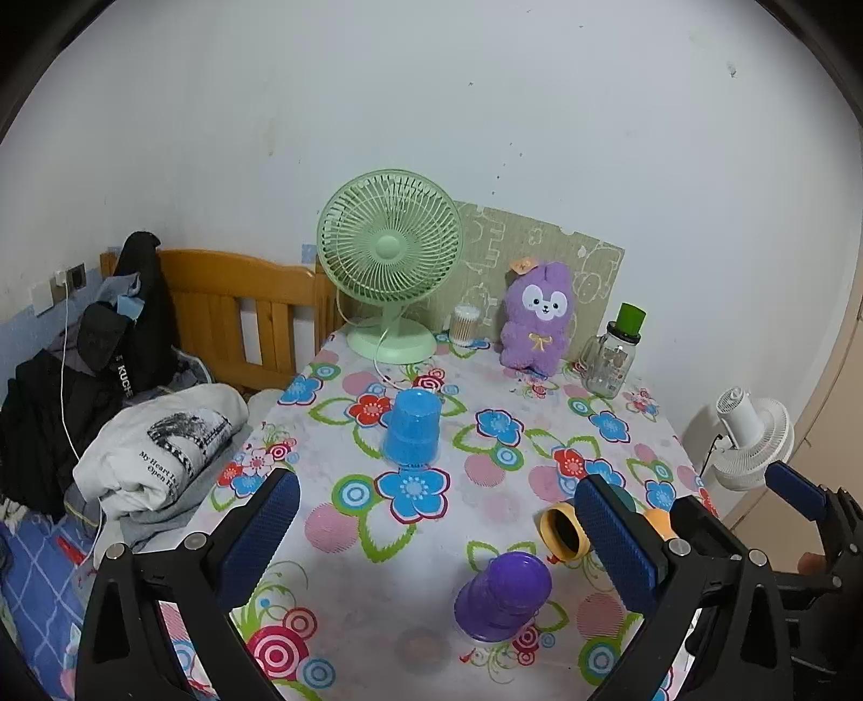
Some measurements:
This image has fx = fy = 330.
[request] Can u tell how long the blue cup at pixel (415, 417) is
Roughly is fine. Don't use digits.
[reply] nine centimetres
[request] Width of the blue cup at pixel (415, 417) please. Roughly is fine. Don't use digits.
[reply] six centimetres
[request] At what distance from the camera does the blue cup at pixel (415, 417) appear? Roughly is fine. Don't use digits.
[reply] thirty-six centimetres
